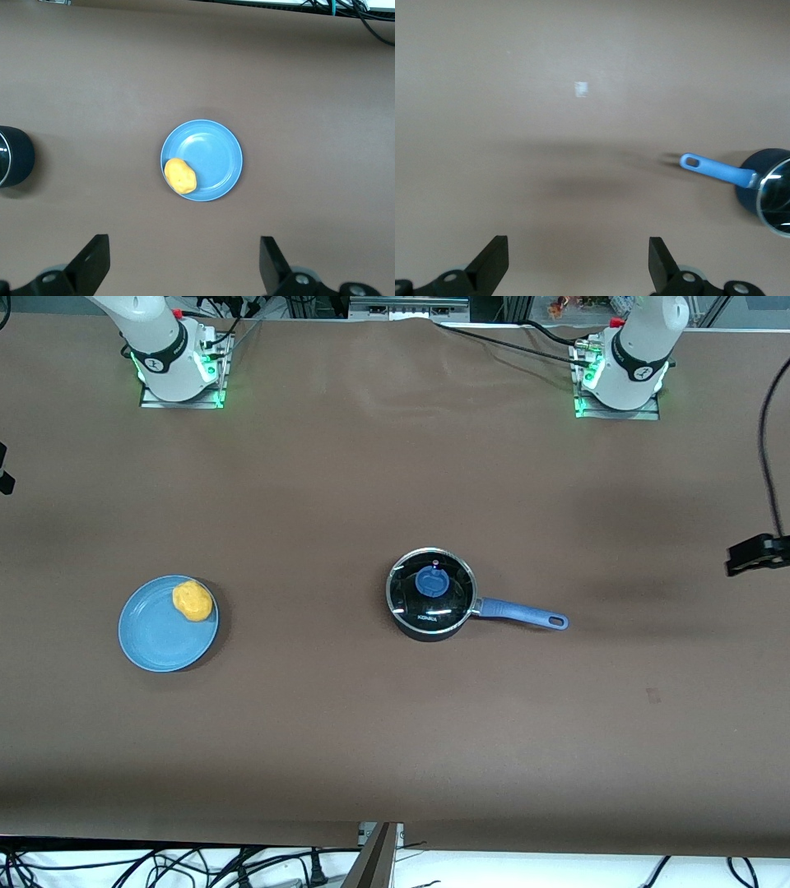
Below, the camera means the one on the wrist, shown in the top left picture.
Could you work out the distance between the potato located at (180, 175) and point (73, 216)?
[a] 65.4 cm
[b] 32.4 cm
b
Quick one: depth of the potato located at (180, 175)?
[a] 59.4 cm
[b] 39.2 cm
a
What depth does the camera see point (117, 20) at?
[a] 31.1 cm
[b] 14.5 cm
[c] 143.0 cm
[d] 66.7 cm
d
Camera distance of point (141, 278)?
[a] 100.3 cm
[b] 66.2 cm
[c] 152.0 cm
b
need distance point (127, 59) to point (59, 70)
[a] 38.1 cm
[b] 18.7 cm
b
